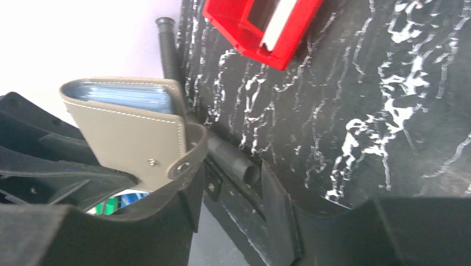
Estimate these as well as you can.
Q1. Exercise: find the lateral displacement from the fingertips to the card holder at [128, 111]. I need it in centimeters.
A1. left: 6.1 cm

Q2. Tell me how much farther the gripper must advance to line up with the card holder at [128, 111]. I need it in centimeters.
A2. around 2.1 cm

